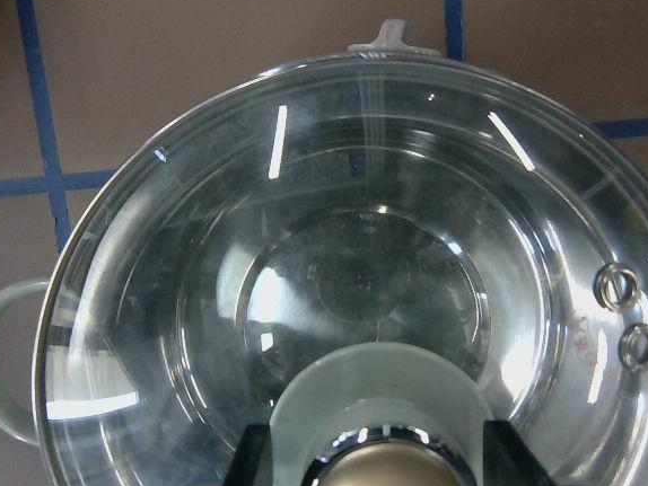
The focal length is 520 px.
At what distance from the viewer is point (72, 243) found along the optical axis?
178 mm

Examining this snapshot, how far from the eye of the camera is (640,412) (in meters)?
0.19

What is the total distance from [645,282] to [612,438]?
2.56 inches

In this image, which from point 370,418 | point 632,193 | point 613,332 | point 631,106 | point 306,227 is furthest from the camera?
point 631,106

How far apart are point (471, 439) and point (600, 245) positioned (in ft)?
0.31

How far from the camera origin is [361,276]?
269 millimetres

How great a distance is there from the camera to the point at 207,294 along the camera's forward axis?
24.9 cm

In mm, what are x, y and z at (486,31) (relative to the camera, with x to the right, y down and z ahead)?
(90, -118, 289)

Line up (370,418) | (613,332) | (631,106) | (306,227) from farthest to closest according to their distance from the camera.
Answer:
1. (631,106)
2. (306,227)
3. (613,332)
4. (370,418)

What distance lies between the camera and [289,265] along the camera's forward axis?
0.874 feet

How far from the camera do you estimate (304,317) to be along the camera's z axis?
0.27m

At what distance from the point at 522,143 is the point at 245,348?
16.8 cm

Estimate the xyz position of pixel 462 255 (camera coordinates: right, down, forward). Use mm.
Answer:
(68, 6, 253)

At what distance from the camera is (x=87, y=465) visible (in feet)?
0.65

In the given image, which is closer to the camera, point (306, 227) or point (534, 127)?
point (534, 127)

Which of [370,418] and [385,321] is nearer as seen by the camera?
[370,418]

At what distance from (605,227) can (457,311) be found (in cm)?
9.5

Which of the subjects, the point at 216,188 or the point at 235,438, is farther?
the point at 235,438

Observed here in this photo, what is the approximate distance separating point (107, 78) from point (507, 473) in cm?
28.8

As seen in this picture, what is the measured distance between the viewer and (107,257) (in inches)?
7.38

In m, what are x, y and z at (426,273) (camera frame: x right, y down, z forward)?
(0.052, 0.015, 0.263)

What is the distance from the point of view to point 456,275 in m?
0.26

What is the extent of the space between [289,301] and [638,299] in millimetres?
157
